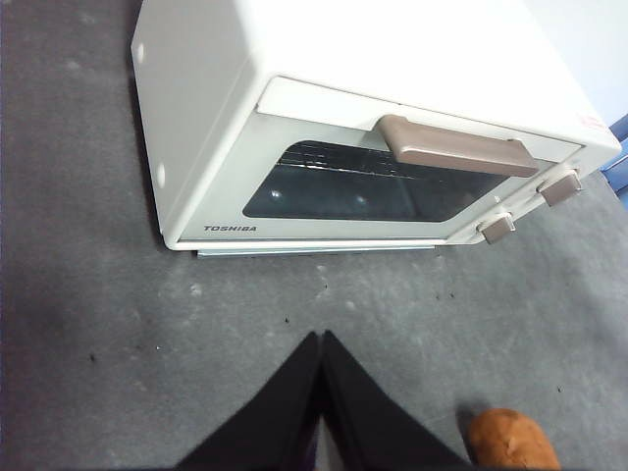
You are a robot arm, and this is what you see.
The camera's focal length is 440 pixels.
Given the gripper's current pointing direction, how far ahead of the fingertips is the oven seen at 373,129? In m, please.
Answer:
Approx. 0.161 m
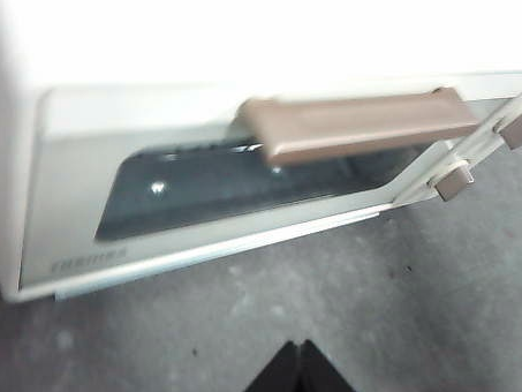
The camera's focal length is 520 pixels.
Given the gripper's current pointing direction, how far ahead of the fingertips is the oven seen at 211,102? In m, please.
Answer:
Approx. 0.102 m
